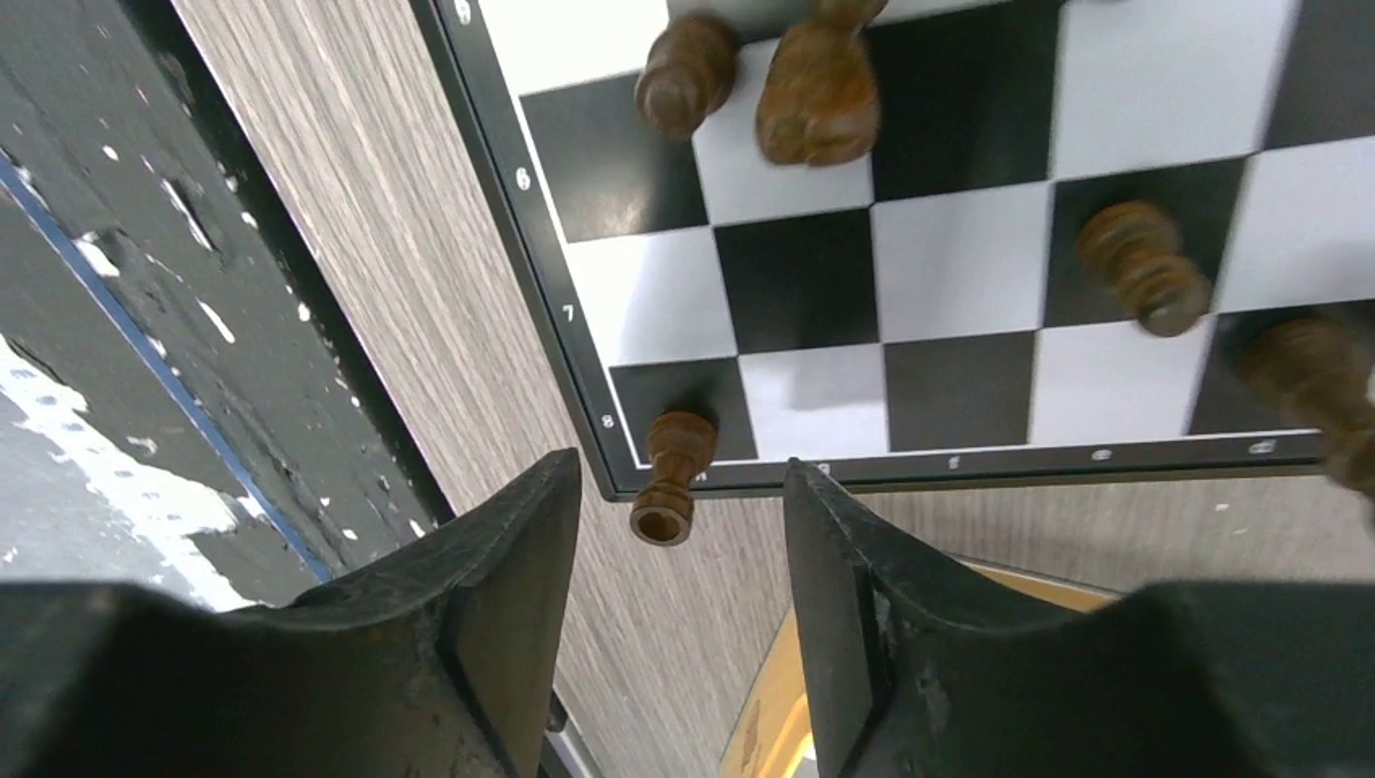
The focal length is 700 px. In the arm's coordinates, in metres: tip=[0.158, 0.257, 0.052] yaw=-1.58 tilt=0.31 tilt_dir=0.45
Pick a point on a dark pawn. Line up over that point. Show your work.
Dark pawn: at (1129, 239)
Where the gripper would land: (692, 403)
Gap right in the picture ≈ 0.078 m
Gap up in the picture ≈ 0.053 m
Picture right, in the arm's axes = (cos(yaw), sin(yaw)) = (cos(-1.58), sin(-1.58)) = (-0.009, -1.000)
Picture up, in the arm's axes = (-sin(yaw), cos(yaw)) = (1.000, -0.009)
Move = gap right × picture right + gap up × picture up = 0.078 × (-0.009, -1.000) + 0.053 × (1.000, -0.009) = (0.052, -0.078) m
New position = tip + move = (0.158, 0.257) + (0.052, -0.078) = (0.210, 0.179) m
Length of the move = √(0.052² + (-0.078)²) = 0.094 m
Lined up already (within 0.02 m)? 0.094 ≥ 0.02, so no
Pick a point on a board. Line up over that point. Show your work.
Board: at (852, 307)
Where the gripper would land: (692, 403)
Gap right in the picture ≈ 0.034 m
Gap up in the picture ≈ 0.029 m
Picture right, in the arm's axes = (cos(yaw), sin(yaw)) = (cos(-1.58), sin(-1.58)) = (-0.009, -1.000)
Picture up, in the arm's axes = (-sin(yaw), cos(yaw)) = (1.000, -0.009)
Move = gap right × picture right + gap up × picture up = 0.034 × (-0.009, -1.000) + 0.029 × (1.000, -0.009) = (0.029, -0.034) m
New position = tip + move = (0.158, 0.257) + (0.029, -0.034) = (0.187, 0.223) m
Length of the move = √(0.029² + (-0.034)²) = 0.045 m
Lined up already (within 0.02 m)? 0.045 ≥ 0.02, so no
